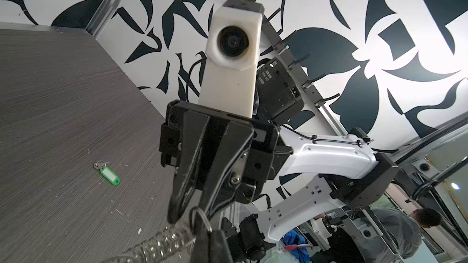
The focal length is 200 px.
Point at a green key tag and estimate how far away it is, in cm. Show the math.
Pixel: (106, 171)
Edges: (101, 167), (118, 183)
Size in pixels = sqrt((118 - 101)^2 + (183 - 167)^2) = 23 px
Physical size: about 4.9 cm
Depth = focal length * physical size / size in pixels = 200 * 4.9 / 23 = 42.6 cm
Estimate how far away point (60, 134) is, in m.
0.411
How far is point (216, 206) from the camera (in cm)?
14.9
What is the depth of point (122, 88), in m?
0.662
